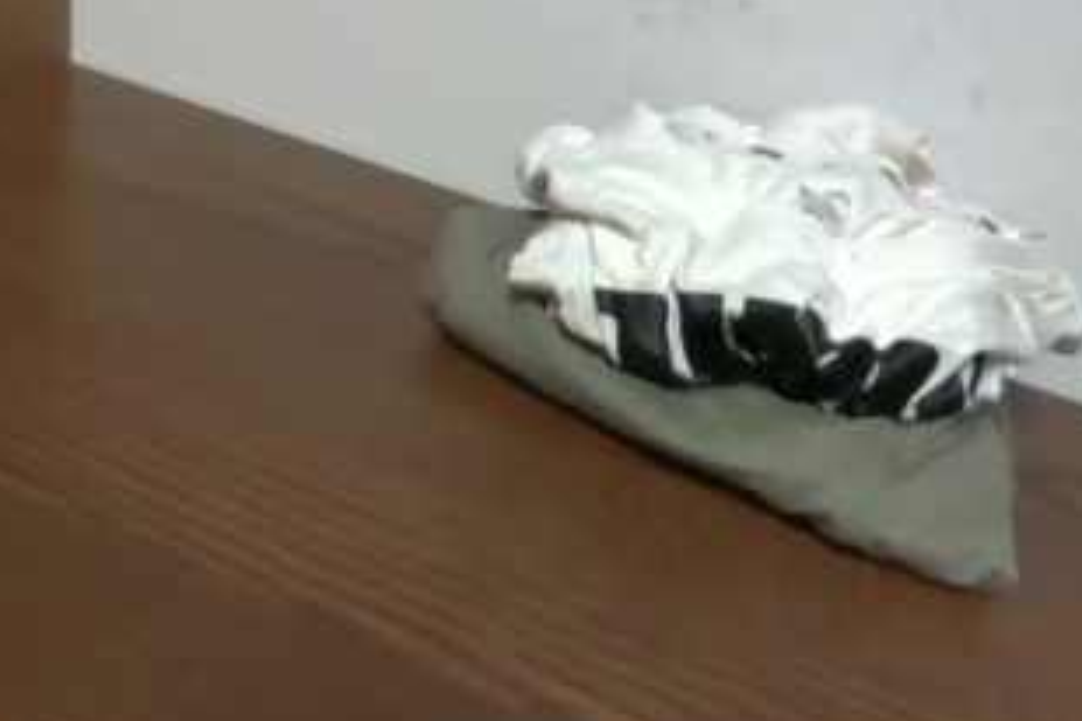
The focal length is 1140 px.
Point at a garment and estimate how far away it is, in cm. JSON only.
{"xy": [758, 253], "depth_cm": 43.8}
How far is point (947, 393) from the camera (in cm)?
43.6
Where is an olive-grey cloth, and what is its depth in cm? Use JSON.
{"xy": [898, 484], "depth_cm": 42.8}
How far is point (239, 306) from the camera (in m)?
0.501
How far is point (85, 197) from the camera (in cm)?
56.1
